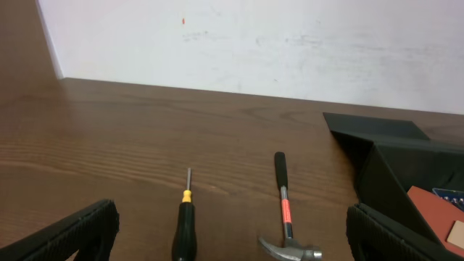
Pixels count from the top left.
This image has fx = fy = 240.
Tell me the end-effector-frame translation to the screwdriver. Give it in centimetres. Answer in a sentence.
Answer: Measured from the fingertips in the gripper frame, the screwdriver lies 5.0 cm to the left, 13.8 cm down and 9.3 cm forward.
